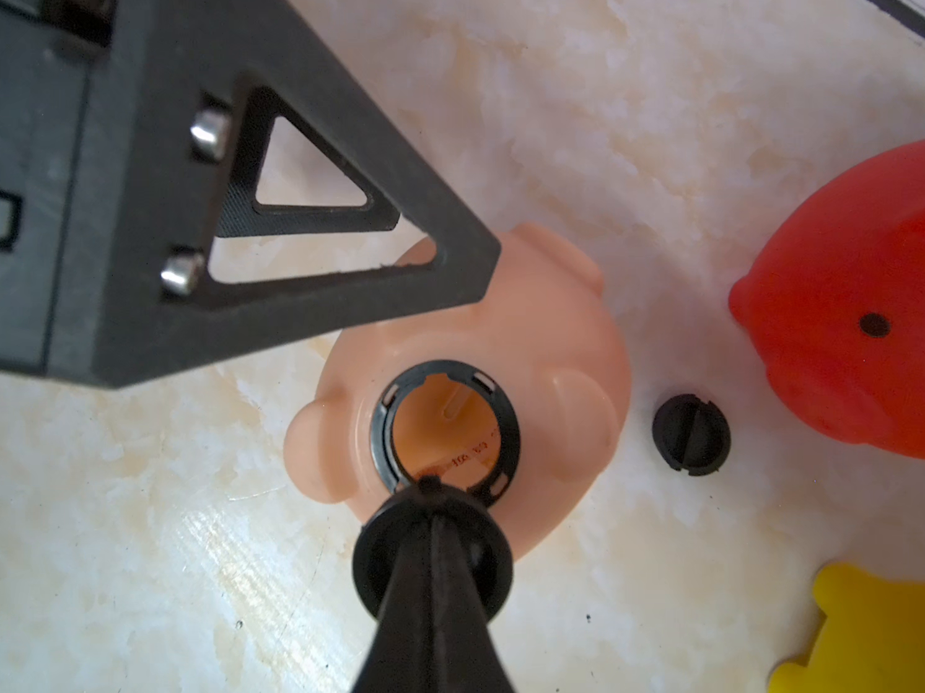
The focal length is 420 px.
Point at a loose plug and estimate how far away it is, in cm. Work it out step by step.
Position in the image: (691, 434)
Opposite edges: (659, 451), (725, 418)
Size in the image = √((725 − 659)² + (451 − 418)²) = 74 px
Actual size ≈ 3.5 cm
Distance = focal length × actual size ÷ size in the image = 420 × 3.5 ÷ 74 = 19.9 cm
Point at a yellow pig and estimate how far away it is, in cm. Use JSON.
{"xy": [914, 632], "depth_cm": 14.9}
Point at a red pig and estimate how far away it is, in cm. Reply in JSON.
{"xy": [907, 311], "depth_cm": 13.1}
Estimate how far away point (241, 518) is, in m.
0.211
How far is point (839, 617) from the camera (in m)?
0.175
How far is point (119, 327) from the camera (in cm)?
6.5
